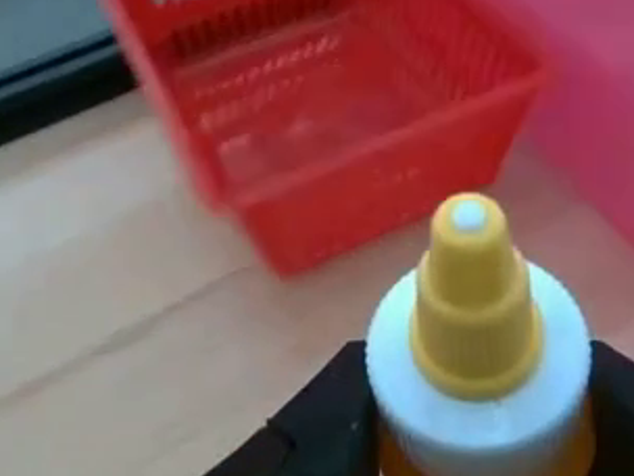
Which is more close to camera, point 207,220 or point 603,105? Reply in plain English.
It's point 603,105.
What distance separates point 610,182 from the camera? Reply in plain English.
I'd say 21.2 cm.
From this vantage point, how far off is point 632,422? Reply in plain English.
Point 632,422 sits about 7.6 cm away.
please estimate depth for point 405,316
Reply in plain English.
Roughly 9.4 cm.
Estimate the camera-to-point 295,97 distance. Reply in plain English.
About 28.0 cm.
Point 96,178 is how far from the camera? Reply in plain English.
Roughly 27.5 cm.
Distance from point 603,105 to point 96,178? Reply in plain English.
About 18.9 cm, straight-line.
